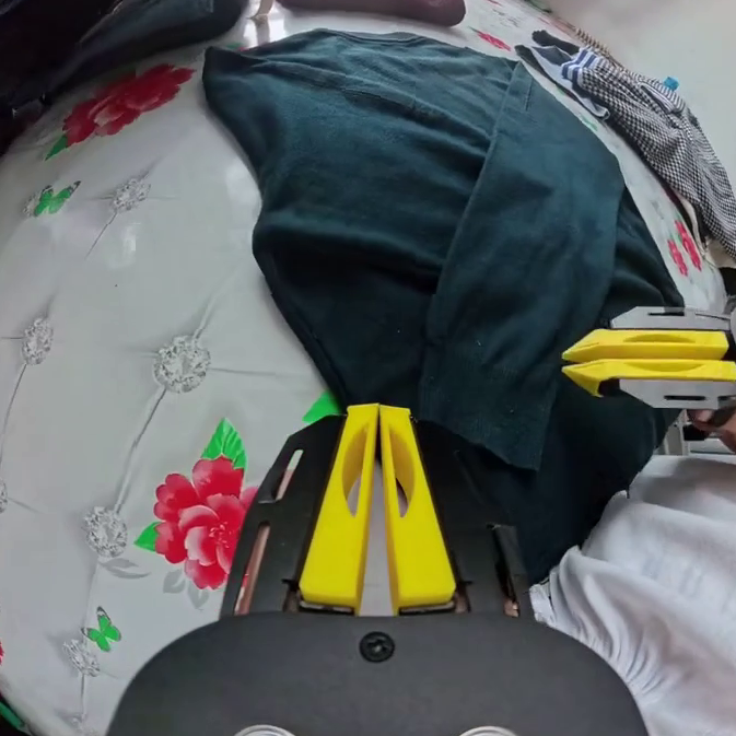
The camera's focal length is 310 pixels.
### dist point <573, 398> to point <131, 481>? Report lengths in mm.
332 millimetres

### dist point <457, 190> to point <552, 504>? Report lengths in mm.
265 millimetres

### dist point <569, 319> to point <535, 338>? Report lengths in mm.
44 millimetres

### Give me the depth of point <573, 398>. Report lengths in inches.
8.9 inches

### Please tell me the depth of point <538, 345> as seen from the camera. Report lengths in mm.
207 millimetres

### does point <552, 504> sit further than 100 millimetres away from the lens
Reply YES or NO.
YES

